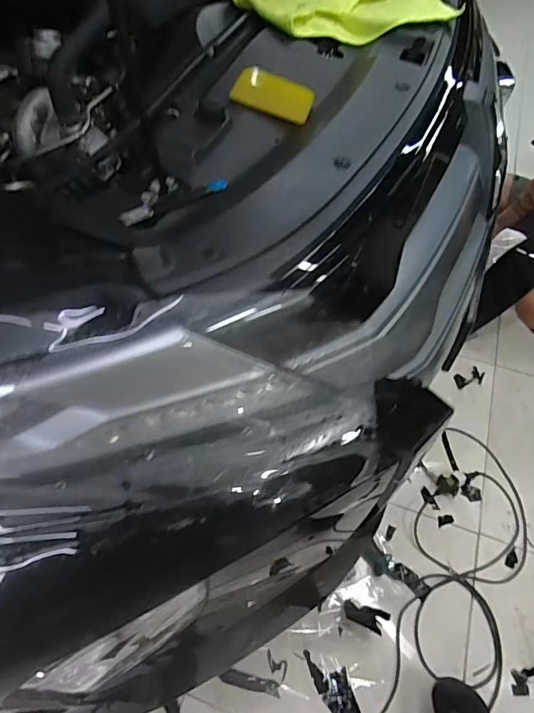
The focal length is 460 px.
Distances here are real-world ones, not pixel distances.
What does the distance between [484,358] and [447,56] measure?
3.689 feet

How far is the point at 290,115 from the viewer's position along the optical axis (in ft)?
1.893

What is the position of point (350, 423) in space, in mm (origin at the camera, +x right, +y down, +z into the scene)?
(81, 64, 448)

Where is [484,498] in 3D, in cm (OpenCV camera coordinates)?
(61.2, 40.1, 130.8)

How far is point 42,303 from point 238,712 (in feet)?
3.605

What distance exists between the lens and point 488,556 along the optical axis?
4.005ft

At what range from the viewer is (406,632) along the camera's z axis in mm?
1127

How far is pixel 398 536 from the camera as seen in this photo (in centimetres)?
125.6

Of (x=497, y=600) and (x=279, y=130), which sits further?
(x=497, y=600)

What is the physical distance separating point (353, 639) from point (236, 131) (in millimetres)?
1124

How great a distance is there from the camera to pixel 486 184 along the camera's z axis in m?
0.661

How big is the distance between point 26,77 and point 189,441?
58.1 centimetres

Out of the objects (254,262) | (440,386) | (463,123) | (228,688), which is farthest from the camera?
(440,386)

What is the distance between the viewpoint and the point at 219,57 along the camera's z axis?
61.8 cm

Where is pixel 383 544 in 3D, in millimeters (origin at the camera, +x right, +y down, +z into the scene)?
(300, 483, 1196)

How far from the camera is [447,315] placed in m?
0.571

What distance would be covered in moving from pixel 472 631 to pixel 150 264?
4.001 ft

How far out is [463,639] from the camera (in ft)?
3.677

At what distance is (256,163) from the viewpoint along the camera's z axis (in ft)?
1.685

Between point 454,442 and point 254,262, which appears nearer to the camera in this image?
point 254,262

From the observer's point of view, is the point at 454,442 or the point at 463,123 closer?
the point at 463,123

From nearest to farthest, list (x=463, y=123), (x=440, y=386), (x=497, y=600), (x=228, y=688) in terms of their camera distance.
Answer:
(x=463, y=123), (x=228, y=688), (x=497, y=600), (x=440, y=386)

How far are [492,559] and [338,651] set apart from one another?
1.540 ft
